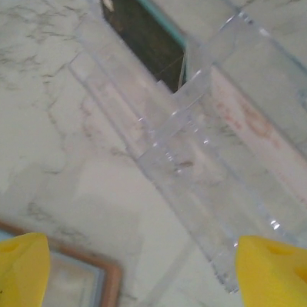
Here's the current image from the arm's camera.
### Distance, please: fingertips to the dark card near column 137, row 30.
Around 121 mm.

